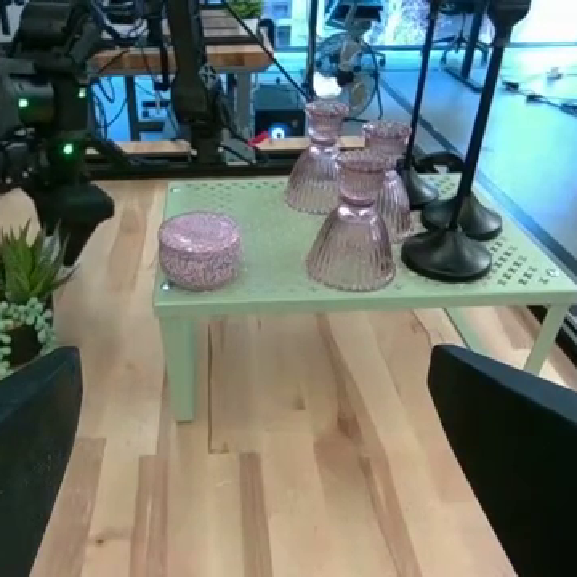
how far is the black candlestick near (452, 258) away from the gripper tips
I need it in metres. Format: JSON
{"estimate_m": 0.337}
